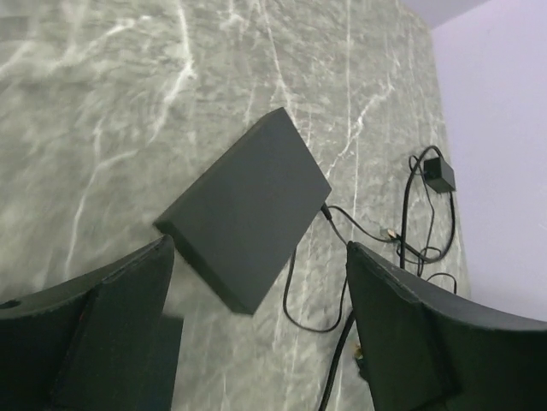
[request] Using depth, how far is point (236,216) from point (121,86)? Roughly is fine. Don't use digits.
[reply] twelve centimetres
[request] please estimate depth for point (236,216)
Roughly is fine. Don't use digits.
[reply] twenty-five centimetres
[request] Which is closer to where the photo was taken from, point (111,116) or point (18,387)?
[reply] point (18,387)
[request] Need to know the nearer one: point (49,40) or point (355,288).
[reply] point (355,288)
